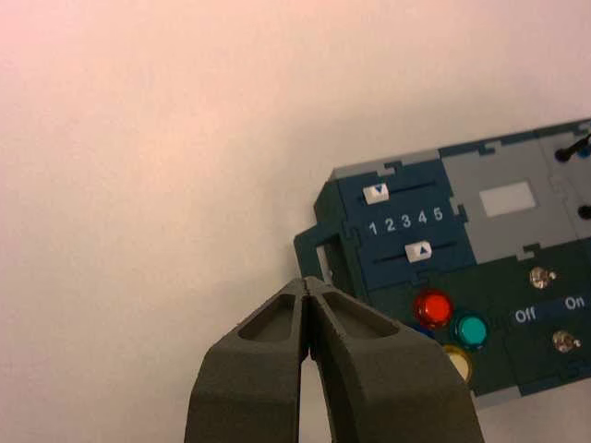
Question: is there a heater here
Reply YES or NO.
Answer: NO.

Question: Estimate how far from the lens the spot at pixel (589, 368) is.
Answer: 0.330 m.

Question: Point to the top slider, then give the depth in m.
Answer: (375, 193), 0.332 m

